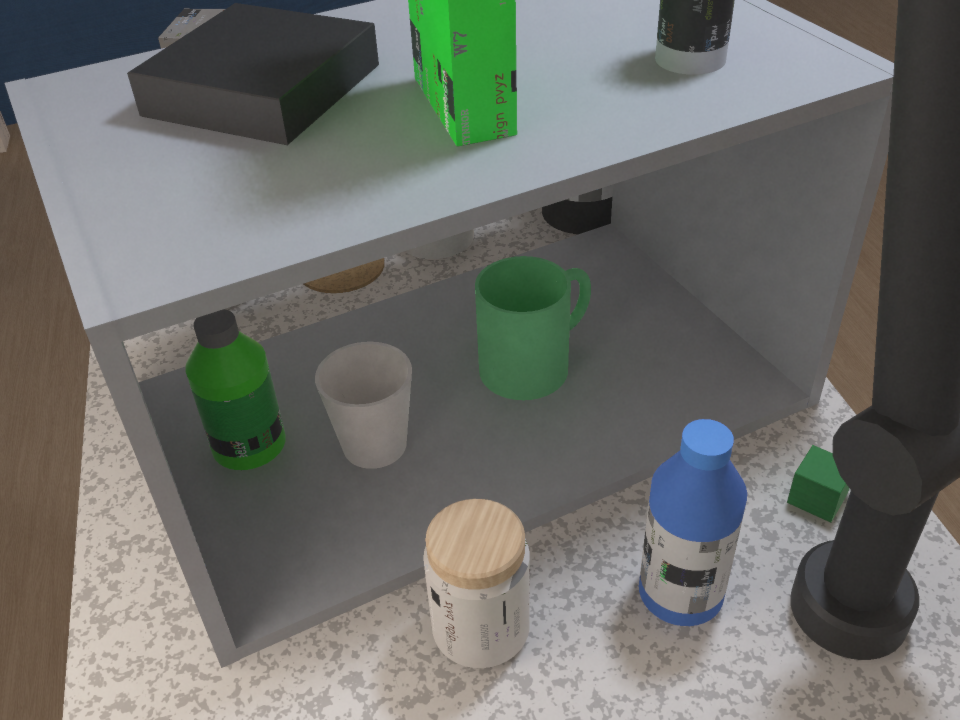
farther of the block near (818, 485) and the box near (256, 72) - The block.
depth to the spot at pixel (338, 250) - 48.7 cm.
the spot at pixel (866, 419) observed depth - 52.6 cm.
3D distance between the spot at pixel (338, 250) and the bottle near (692, 527) - 27.3 cm.
which nearer the bottle near (692, 527) or the cup near (365, 383) - The bottle.
farther object (the spot at pixel (63, 295) | the spot at pixel (292, 413)) - The spot at pixel (63, 295).
more distant of the spot at pixel (667, 548) / the spot at pixel (56, 561) - The spot at pixel (56, 561).
the spot at pixel (341, 610) observed depth - 66.8 cm.
